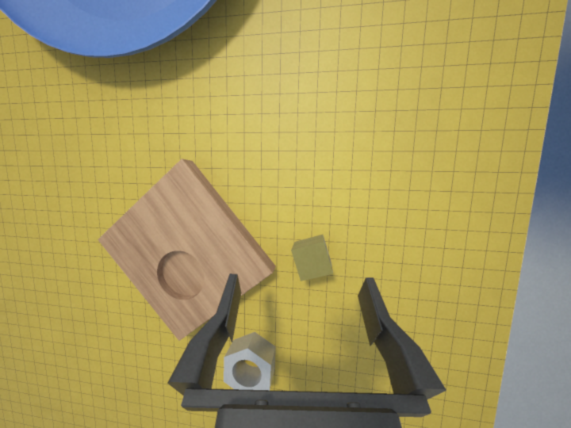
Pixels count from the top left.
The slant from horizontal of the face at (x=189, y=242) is 0°.
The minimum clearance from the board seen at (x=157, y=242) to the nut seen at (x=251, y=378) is 3 cm.
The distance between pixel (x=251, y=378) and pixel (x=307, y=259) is 12 cm.
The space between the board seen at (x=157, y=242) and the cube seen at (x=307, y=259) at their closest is 2 cm.
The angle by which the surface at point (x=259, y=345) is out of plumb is 0°.
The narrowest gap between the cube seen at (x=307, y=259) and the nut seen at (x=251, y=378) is 7 cm.
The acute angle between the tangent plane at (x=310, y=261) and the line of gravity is 90°.
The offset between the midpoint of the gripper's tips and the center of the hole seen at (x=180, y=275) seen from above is 10 cm.
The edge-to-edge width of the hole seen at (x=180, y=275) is 4 cm.
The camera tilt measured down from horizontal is 79°.
